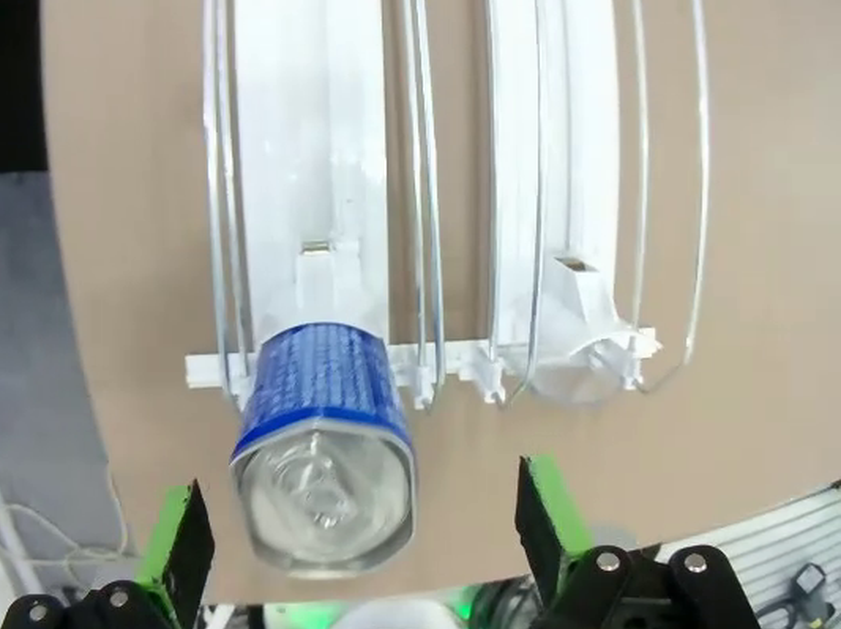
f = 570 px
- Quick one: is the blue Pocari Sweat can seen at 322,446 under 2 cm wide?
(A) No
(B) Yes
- A
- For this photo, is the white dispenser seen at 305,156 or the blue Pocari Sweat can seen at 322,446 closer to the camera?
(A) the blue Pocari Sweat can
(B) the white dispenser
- A
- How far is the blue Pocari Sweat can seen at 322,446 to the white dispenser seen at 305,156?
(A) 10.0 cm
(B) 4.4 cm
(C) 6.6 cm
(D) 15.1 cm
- D
